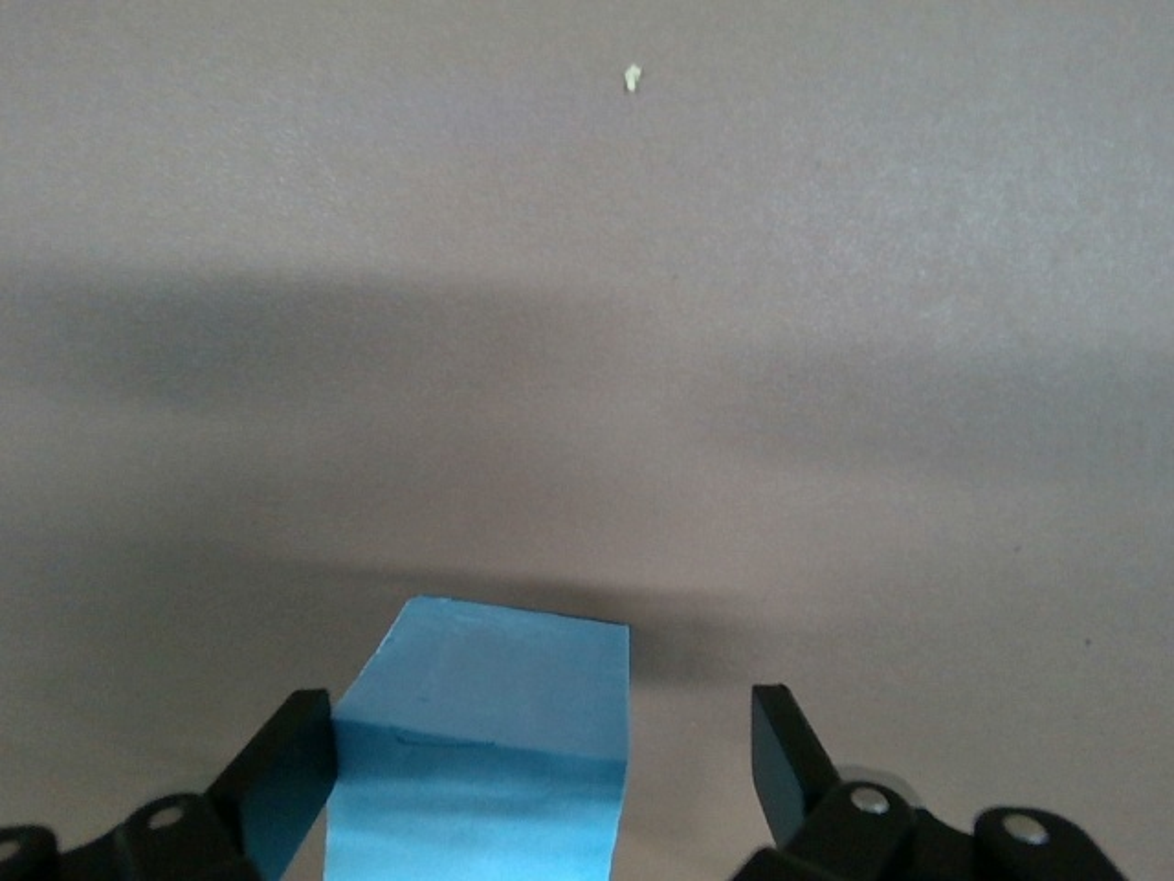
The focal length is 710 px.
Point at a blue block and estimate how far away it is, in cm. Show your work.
Position in the image: (483, 724)
Edge pixels: (336, 736), (626, 753)
Size in the image = √((626 − 336)² + (753 − 736)²) = 290 px
Real size ≈ 5.6 cm
Depth = focal length × real size ÷ size in the image = 710 × 5.6 ÷ 290 = 13.7 cm
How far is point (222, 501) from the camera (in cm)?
18.9
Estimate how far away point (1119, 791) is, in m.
0.200
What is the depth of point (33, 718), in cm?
20.4
